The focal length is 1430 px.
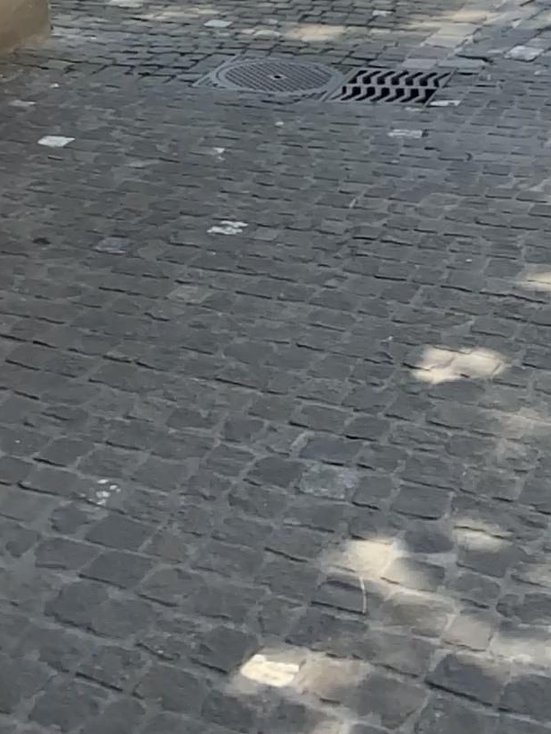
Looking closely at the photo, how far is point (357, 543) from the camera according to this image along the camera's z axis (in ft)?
8.18

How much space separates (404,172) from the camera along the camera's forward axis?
4.18 m

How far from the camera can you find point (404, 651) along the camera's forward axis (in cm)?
223

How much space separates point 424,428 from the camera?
285 centimetres

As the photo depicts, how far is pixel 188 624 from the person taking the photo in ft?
7.54

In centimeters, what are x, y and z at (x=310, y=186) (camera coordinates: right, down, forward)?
(10, -52, 411)

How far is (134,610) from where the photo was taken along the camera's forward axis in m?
2.33

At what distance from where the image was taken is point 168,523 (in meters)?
2.56

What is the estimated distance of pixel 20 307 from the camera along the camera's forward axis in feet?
11.2

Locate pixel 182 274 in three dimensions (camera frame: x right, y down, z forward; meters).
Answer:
(-0.23, -0.23, 3.57)

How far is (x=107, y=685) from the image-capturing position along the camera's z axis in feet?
7.12
